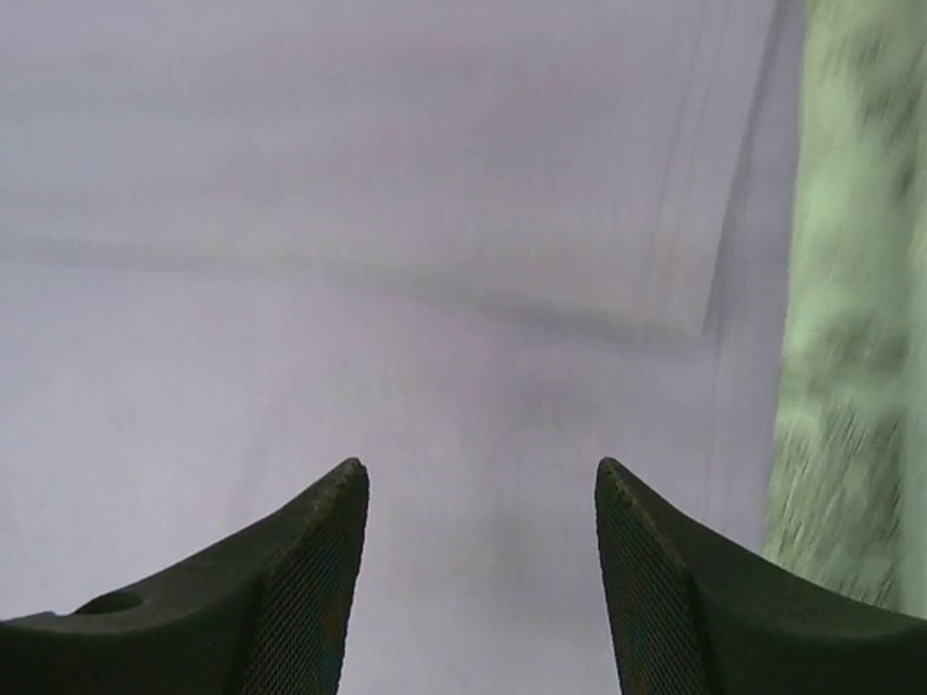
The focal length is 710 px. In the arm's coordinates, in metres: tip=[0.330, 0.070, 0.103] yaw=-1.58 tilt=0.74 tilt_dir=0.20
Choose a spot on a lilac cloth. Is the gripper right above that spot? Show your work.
Lilac cloth: at (112, 415)
Spot straight below the gripper: (531, 402)
Gap right in the image ≈ -0.158 m
Gap up in the image ≈ -0.010 m
Image right, in the arm's axes = (cos(yaw), sin(yaw)) = (cos(-1.58), sin(-1.58)) = (-0.009, -1.000)
Image up, in the arm's axes = (-sin(yaw), cos(yaw)) = (1.000, -0.009)
Move = gap right × image right + gap up × image up = -0.158 × (-0.009, -1.000) + (-0.010) × (1.000, -0.009) = (-0.009, 0.158) m
Goal = tip + move = (0.330, 0.070) + (-0.009, 0.158) = (0.321, 0.228) m
Distance to move = √((-0.009)² + 0.158²) = 0.158 m
Lined up (within 0.02 m)? 0.158 ≥ 0.02, so no
